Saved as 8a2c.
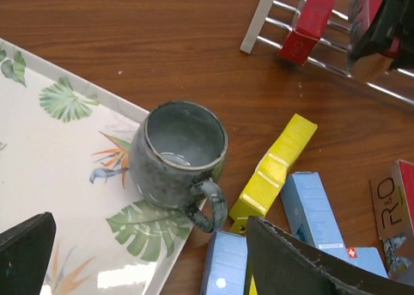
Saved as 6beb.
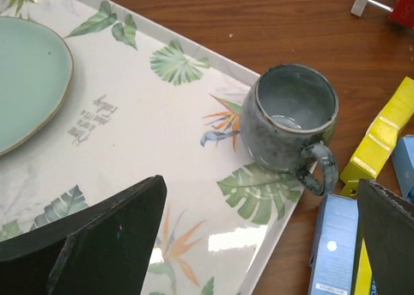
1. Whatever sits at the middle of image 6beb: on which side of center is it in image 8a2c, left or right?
left
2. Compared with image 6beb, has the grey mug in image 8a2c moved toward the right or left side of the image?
left
